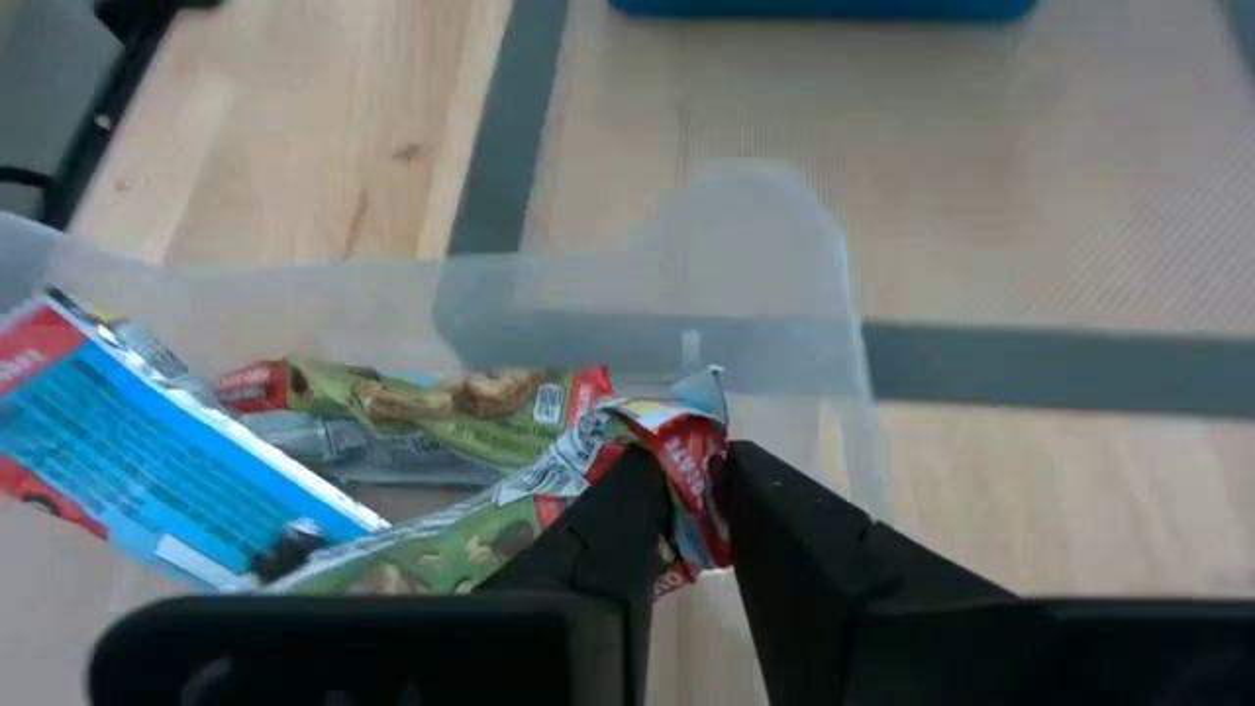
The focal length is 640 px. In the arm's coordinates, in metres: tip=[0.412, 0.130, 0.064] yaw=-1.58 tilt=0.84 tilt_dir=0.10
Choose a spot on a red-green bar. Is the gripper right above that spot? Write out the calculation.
Red-green bar: pixel (679, 455)
Where the gripper would land: (692, 465)
Gap right in the image ≈ -0.002 m
Gap up in the image ≈ -0.001 m
Image right, in the arm's axes = (cos(yaw), sin(yaw)) = (cos(-1.58), sin(-1.58)) = (-0.009, -1.000)
Image up, in the arm's axes = (-sin(yaw), cos(yaw)) = (1.000, -0.009)
Move = gap right × image right + gap up × image up = -0.002 × (-0.009, -1.000) + (-0.001) × (1.000, -0.009) = (-0.001, 0.002) m
New position = tip + move = (0.412, 0.130) + (-0.001, 0.002) = (0.411, 0.132) m
Distance to move = √((-0.001)² + 0.002²) = 0.002 m
Lined up (within 0.02 m)? 0.002 < 0.02, so yes
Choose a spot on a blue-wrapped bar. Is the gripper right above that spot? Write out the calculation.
Blue-wrapped bar: pixel (167, 461)
Where the gripper would land: (692, 465)
Gap right in the image ≈ -0.118 m
Gap up in the image ≈ 0.010 m
Image right, in the arm's axes = (cos(yaw), sin(yaw)) = (cos(-1.58), sin(-1.58)) = (-0.009, -1.000)
Image up, in the arm's axes = (-sin(yaw), cos(yaw)) = (1.000, -0.009)
Move = gap right × image right + gap up × image up = -0.118 × (-0.009, -1.000) + 0.010 × (1.000, -0.009) = (0.011, 0.118) m
New position = tip + move = (0.412, 0.130) + (0.011, 0.118) = (0.423, 0.248) m
Distance to move = √(0.011² + 0.118²) = 0.119 m
Lined up (within 0.02 m)? 0.119 ≥ 0.02, so no
